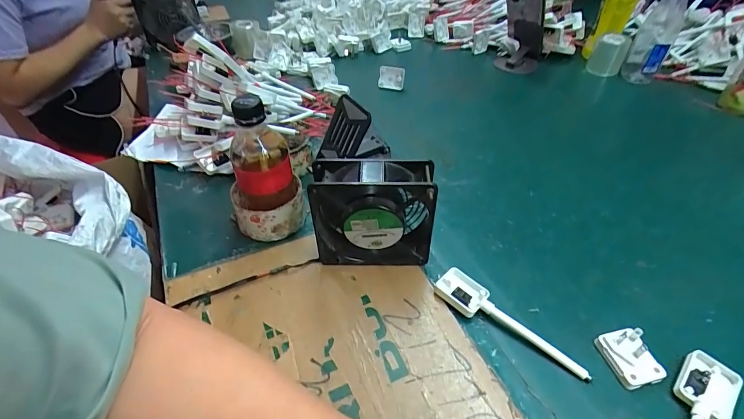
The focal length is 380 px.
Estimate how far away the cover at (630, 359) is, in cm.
34.1
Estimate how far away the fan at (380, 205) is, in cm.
39.3
